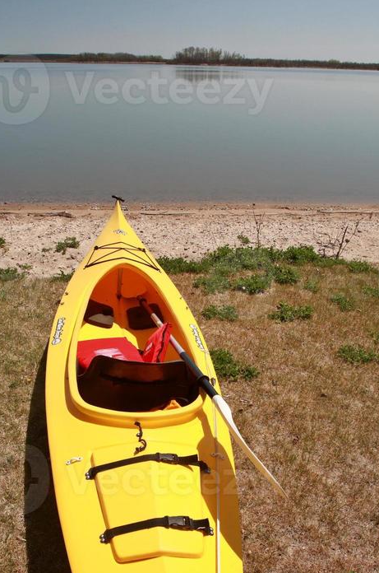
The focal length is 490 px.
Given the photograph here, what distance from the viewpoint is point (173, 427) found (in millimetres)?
3438

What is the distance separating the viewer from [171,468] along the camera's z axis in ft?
10.2

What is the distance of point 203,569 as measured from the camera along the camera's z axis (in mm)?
2702

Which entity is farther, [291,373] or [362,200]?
[362,200]

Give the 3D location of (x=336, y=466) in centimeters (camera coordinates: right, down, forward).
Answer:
(134, 164, 446)

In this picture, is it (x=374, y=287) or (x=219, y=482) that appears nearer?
(x=219, y=482)

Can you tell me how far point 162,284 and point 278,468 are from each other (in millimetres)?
2244

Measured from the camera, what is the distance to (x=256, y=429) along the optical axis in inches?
190

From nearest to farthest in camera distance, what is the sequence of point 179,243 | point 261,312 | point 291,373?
1. point 291,373
2. point 261,312
3. point 179,243

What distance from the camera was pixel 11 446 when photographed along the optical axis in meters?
4.39

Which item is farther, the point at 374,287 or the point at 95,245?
the point at 374,287

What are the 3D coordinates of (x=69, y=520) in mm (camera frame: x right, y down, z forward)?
(-740, 1441, 2931)

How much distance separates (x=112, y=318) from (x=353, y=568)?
11.2 feet

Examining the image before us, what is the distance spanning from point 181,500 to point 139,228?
867 centimetres

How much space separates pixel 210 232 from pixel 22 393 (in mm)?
6709

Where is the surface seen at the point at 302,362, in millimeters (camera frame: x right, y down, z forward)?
(1354, 918, 5911)

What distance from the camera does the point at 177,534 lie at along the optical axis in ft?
9.08

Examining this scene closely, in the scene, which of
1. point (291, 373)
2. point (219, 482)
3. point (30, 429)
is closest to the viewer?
point (219, 482)

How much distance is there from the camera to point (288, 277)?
807cm

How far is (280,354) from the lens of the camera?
6.04 meters

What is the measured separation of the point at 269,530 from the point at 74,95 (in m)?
45.3

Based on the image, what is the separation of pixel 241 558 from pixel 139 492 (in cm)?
73

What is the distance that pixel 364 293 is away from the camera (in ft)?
25.6
